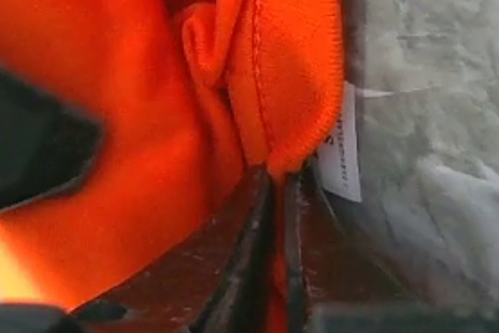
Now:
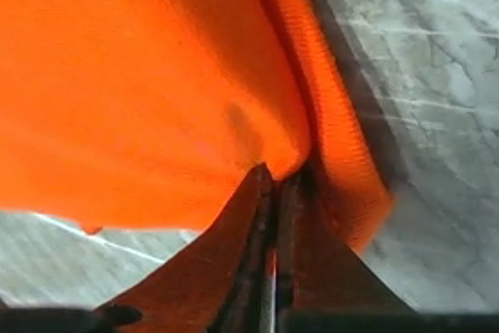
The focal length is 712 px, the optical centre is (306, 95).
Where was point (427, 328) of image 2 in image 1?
on the gripper
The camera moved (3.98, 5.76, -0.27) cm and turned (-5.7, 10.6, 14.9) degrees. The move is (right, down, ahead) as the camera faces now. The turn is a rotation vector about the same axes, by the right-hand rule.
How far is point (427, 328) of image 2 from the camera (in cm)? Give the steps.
Same point in image 1: it moves with the camera, so can't triangulate
Depth by eye ≈ 3.3 cm
